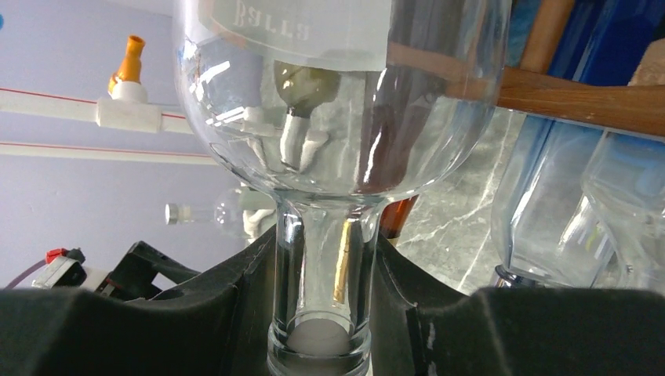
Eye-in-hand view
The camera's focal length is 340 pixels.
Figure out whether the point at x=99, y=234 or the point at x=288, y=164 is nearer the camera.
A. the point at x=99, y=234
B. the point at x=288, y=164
B

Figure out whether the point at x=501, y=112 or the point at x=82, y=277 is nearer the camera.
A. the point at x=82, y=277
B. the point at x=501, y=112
B

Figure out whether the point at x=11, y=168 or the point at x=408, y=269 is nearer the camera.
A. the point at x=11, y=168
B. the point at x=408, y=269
B

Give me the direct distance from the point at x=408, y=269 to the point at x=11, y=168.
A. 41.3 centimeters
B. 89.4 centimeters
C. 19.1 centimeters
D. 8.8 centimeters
B

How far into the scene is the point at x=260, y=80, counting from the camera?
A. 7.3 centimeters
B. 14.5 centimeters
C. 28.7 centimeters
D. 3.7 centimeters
A

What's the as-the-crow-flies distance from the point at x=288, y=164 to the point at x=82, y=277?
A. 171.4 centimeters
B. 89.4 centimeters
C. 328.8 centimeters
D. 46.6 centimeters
D

